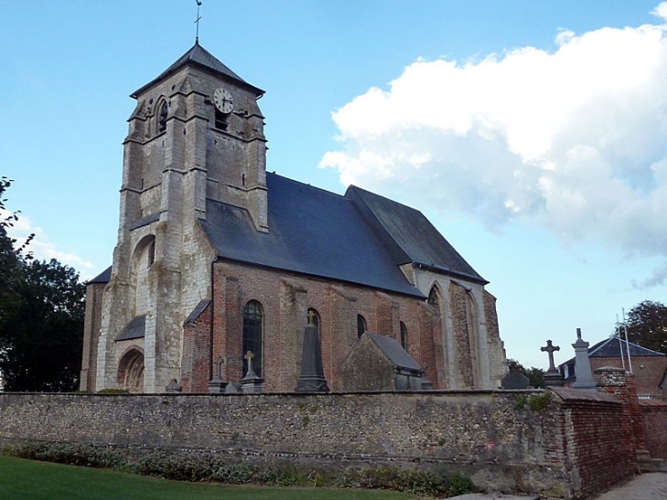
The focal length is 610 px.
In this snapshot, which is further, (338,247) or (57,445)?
(338,247)

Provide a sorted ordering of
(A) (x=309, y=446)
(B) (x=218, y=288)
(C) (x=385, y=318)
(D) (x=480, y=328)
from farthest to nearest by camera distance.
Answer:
(D) (x=480, y=328) > (C) (x=385, y=318) > (B) (x=218, y=288) > (A) (x=309, y=446)

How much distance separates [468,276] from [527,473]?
990 inches

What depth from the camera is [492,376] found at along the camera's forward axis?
113 feet

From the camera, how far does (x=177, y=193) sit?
24.3 meters

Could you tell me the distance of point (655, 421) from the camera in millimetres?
15322

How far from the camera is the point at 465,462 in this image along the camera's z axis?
10.6m

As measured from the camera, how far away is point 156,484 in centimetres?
1223

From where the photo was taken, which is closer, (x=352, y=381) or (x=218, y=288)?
(x=352, y=381)

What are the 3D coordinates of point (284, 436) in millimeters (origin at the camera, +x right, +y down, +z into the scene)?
(-1014, 3832, 12540)

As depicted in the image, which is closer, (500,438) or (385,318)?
(500,438)

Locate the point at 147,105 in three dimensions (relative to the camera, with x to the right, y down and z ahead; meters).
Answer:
(-8.40, -6.53, 27.62)

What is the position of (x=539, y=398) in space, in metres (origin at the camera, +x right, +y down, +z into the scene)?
(3.39, 2.45, 10.04)

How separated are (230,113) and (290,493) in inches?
797

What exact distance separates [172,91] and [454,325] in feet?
58.9

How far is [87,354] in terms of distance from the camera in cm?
2530

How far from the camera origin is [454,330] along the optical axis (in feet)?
104

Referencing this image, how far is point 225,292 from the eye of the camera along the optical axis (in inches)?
847

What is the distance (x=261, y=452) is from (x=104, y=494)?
3.28 meters

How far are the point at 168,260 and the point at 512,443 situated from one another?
16.3m

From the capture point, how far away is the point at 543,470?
9841mm

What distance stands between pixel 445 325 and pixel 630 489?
20743mm

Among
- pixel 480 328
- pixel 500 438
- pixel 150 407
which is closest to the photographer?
pixel 500 438
